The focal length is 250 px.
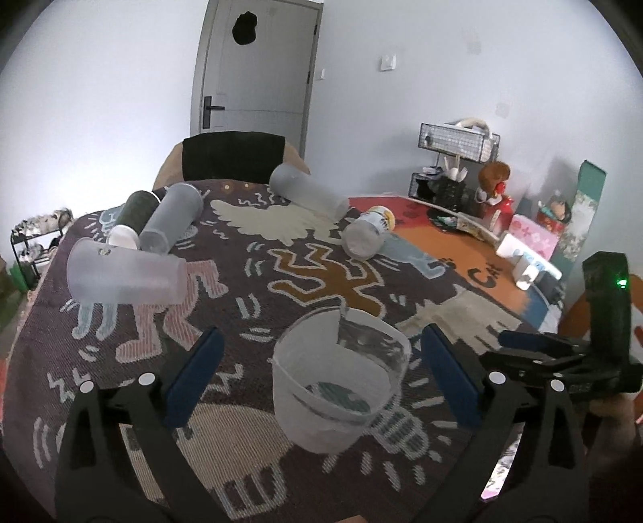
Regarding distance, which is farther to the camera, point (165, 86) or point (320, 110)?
point (320, 110)

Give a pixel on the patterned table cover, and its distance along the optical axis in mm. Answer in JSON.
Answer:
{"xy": [257, 290], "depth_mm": 307}

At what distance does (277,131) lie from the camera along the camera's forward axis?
5.573 feet

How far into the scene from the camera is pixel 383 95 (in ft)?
3.472

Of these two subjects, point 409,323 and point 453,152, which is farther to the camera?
point 453,152

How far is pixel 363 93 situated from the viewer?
3.848 feet

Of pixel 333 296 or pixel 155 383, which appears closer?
pixel 155 383

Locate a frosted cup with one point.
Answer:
[342,378]

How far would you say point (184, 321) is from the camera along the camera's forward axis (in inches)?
9.40

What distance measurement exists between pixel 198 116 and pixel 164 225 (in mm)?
1481

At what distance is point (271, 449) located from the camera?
0.468 feet

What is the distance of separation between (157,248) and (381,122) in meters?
1.198

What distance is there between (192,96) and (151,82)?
1.116ft

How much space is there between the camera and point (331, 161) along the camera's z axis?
1581 mm

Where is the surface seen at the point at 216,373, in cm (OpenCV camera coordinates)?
(-9.5, 10.5, 19.3)

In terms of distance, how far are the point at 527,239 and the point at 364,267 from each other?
44.7cm

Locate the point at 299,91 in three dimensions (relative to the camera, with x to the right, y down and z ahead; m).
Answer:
(-0.165, -1.285, 1.603)

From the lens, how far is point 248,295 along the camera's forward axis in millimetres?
297

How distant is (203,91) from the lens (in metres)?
1.255
